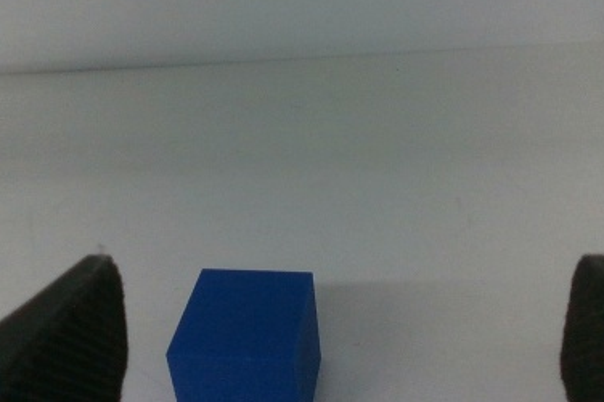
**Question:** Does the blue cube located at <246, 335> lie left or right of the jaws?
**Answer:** left

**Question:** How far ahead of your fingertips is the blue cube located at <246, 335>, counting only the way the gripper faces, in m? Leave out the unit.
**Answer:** 0.136

